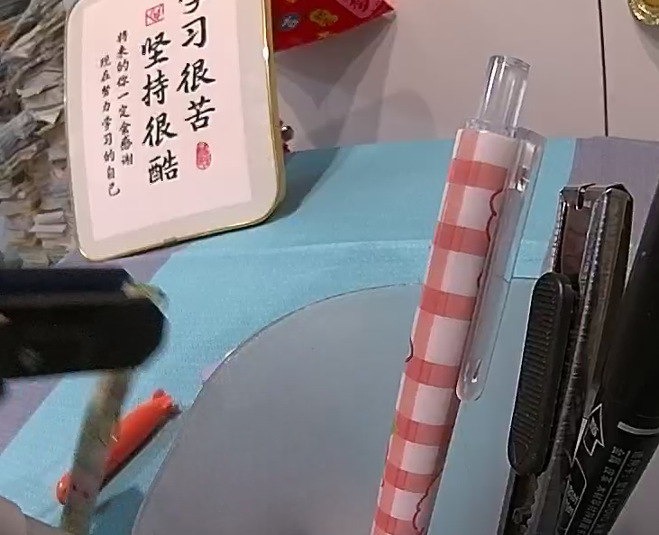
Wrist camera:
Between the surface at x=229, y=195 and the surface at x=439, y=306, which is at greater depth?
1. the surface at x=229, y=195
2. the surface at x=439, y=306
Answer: 1.
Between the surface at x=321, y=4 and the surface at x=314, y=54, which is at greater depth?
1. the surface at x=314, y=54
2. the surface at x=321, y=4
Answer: 1.
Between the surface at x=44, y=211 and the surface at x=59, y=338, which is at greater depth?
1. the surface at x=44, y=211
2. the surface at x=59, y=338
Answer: 1.
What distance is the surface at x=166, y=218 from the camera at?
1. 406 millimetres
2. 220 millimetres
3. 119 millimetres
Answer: 1.
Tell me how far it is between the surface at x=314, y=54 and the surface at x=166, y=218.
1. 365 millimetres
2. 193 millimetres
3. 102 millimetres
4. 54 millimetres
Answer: 1.
